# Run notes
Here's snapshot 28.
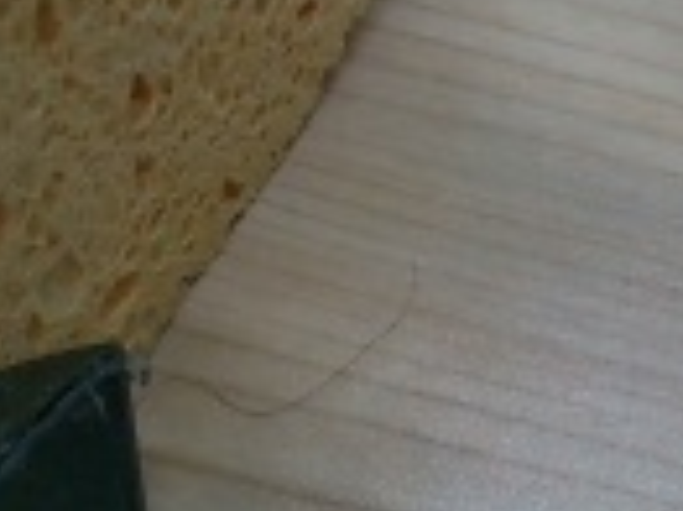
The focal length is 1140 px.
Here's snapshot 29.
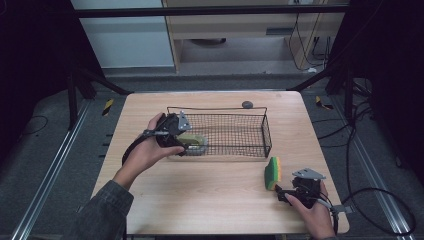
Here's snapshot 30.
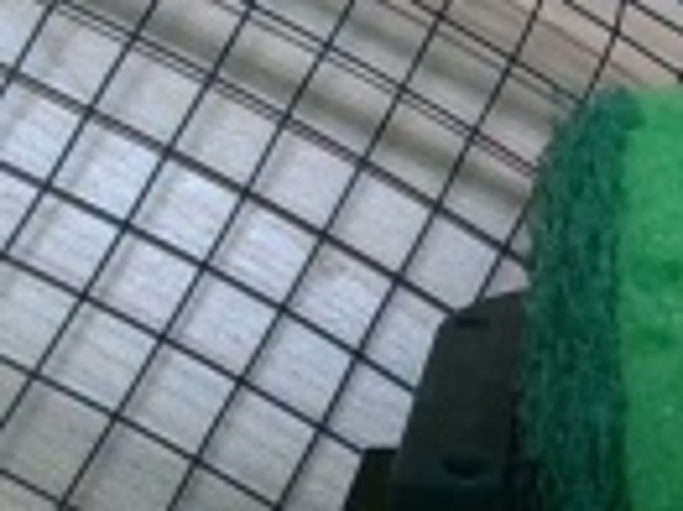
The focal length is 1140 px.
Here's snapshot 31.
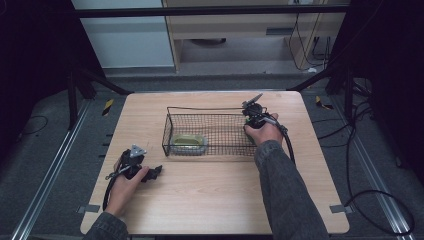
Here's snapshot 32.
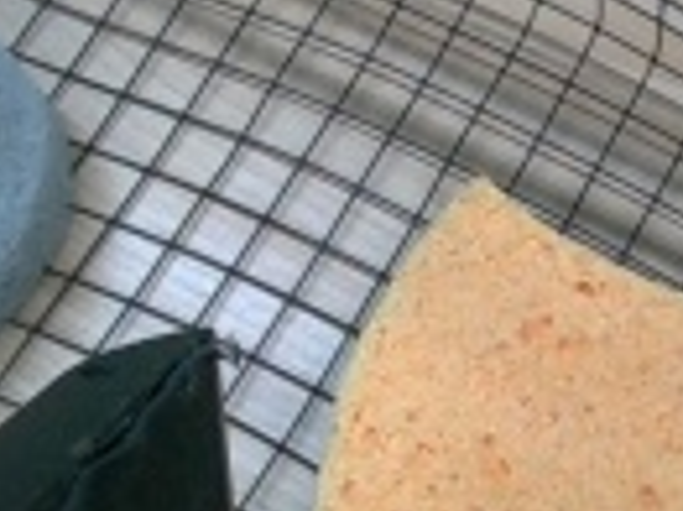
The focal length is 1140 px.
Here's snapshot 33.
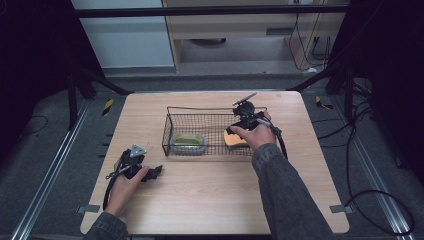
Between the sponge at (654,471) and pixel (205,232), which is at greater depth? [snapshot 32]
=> Pixel (205,232).
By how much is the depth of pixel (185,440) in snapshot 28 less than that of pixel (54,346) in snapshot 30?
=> 3 inches.
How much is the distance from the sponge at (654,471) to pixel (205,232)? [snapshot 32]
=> 4 inches.
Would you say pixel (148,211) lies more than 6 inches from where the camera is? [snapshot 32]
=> Yes.
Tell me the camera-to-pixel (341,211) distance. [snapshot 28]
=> 5 inches.
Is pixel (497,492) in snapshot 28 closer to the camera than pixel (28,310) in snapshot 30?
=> Yes.
